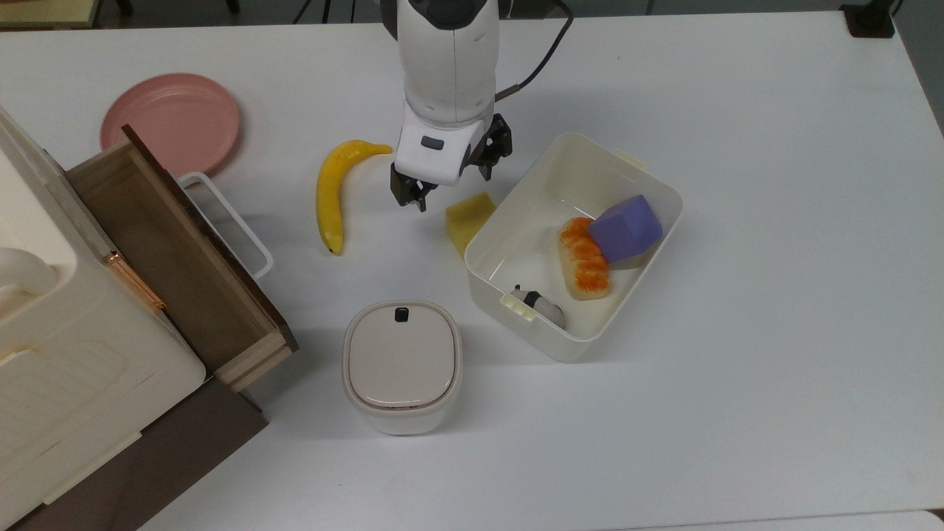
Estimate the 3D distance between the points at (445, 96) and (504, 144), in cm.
20.3
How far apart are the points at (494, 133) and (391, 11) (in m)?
0.214
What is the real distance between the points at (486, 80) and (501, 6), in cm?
7.6
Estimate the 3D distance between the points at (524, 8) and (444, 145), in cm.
14.4
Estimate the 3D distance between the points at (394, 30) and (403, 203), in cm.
22.6
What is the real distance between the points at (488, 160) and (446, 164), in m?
0.164
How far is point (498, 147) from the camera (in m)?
0.789
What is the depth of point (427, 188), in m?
0.756
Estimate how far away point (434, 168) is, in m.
0.617
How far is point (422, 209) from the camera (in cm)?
80.9
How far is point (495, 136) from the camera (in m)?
0.754
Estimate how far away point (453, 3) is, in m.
0.500
